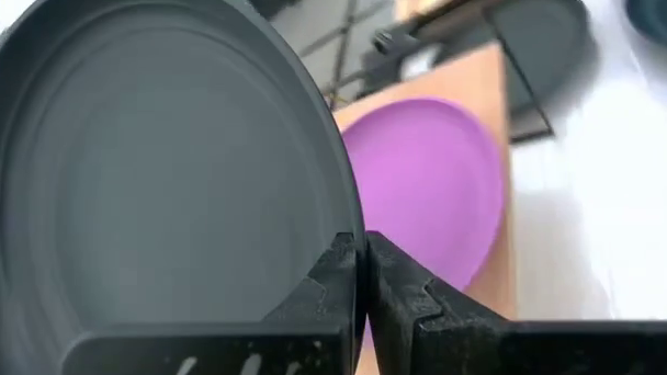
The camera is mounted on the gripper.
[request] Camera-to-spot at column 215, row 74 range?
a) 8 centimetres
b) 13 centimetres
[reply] b
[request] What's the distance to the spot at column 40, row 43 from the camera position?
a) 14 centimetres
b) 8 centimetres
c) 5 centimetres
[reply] a
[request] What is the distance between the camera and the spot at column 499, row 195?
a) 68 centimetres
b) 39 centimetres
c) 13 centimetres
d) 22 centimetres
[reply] d
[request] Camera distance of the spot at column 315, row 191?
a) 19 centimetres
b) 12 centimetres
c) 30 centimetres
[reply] b
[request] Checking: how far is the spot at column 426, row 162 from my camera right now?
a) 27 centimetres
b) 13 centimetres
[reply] a
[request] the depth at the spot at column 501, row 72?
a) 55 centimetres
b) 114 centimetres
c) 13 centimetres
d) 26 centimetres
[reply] d
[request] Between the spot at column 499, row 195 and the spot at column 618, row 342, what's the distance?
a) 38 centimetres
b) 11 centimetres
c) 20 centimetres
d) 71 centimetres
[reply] c
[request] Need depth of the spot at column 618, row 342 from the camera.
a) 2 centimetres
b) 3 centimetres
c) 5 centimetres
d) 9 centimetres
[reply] b
